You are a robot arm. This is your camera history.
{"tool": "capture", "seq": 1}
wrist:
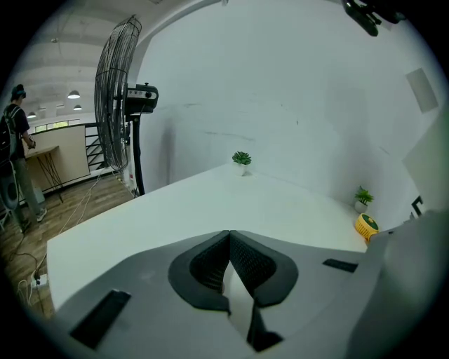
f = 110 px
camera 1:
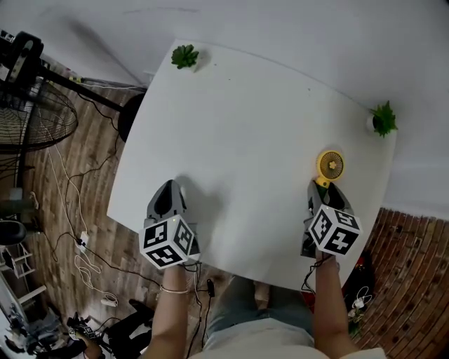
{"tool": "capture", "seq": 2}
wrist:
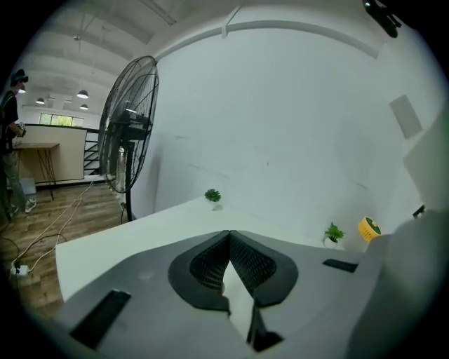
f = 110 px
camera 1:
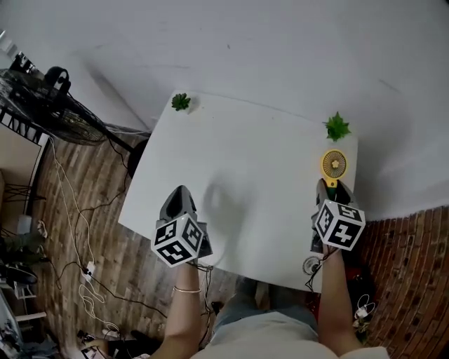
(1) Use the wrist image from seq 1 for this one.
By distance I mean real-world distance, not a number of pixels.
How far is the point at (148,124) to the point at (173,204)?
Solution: 0.929 meters
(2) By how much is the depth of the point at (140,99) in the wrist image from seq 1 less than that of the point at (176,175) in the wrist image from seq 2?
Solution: 0.301 meters
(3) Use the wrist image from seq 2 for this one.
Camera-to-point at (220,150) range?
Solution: 0.516 meters
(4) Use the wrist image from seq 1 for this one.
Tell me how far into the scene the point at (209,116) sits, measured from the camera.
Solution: 0.483 meters
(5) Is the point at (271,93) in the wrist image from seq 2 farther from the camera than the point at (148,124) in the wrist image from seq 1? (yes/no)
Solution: No
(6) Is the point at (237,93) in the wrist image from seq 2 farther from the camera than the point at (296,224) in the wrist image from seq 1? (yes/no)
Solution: Yes
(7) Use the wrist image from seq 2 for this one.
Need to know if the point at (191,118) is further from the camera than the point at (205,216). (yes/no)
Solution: Yes
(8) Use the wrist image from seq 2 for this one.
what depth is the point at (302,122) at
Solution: 0.362 meters
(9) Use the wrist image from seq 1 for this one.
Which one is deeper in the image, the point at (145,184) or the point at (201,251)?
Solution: The point at (145,184)
